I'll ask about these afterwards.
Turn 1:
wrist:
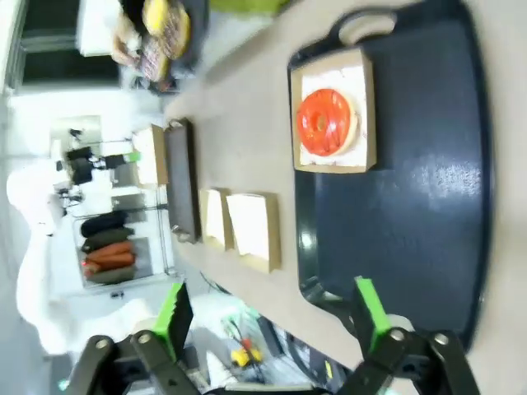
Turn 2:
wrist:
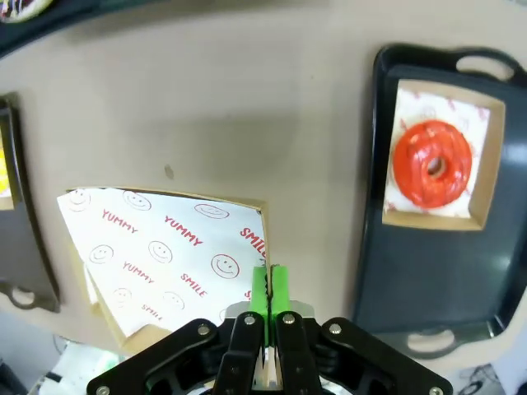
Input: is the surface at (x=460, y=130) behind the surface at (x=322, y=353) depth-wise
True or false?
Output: True.
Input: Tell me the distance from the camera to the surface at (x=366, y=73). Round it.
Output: About 28 cm.
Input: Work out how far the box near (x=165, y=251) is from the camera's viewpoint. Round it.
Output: About 16 cm.
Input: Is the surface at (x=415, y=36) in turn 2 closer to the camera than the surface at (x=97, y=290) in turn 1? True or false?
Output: True.
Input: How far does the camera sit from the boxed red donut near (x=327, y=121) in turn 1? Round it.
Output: About 36 cm.
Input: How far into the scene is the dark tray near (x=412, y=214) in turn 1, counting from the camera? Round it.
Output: About 32 cm.
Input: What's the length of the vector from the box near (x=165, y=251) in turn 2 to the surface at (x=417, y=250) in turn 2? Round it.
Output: About 30 cm.
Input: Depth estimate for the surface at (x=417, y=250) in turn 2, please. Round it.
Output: About 33 cm.
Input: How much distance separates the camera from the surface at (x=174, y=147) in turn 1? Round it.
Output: About 100 cm.
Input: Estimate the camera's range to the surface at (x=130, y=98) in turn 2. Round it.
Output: About 31 cm.
